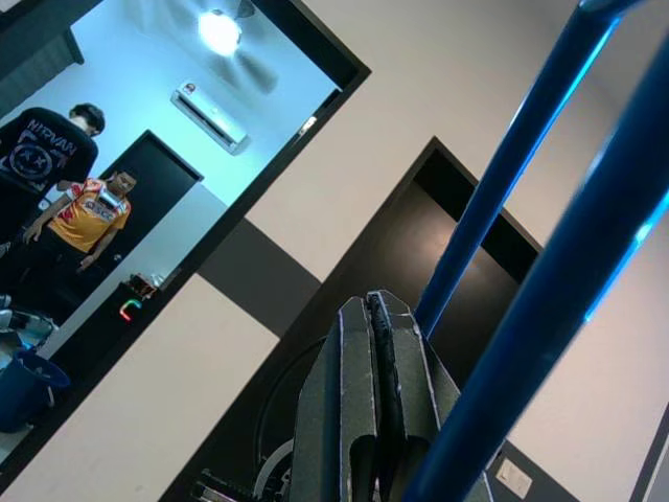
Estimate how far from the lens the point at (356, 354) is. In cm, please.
7.8 cm
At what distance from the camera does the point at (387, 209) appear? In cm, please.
110.5 cm
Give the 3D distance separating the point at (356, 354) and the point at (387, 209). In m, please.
1.044 m
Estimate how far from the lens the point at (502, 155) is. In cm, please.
8.9 cm
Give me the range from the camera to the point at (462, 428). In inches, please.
2.4 in
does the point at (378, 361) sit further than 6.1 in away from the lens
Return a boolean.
False
